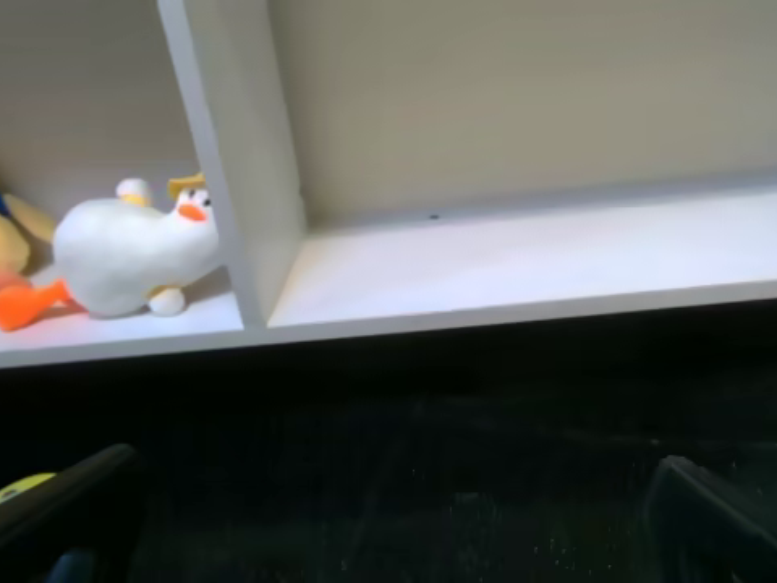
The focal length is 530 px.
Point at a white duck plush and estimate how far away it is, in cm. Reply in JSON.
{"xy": [135, 253], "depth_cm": 32.5}
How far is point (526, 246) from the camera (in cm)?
37.9
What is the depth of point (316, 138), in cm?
45.1
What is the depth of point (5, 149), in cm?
42.9
